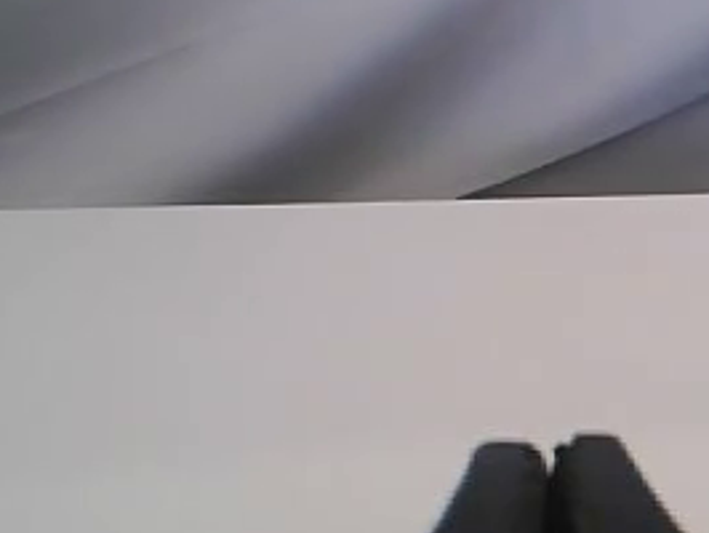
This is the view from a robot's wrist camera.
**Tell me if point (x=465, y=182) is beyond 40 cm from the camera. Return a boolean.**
true

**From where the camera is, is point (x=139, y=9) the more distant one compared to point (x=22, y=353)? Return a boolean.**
true

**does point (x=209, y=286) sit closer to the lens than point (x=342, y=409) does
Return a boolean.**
false

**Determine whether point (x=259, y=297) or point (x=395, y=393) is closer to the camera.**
point (x=395, y=393)

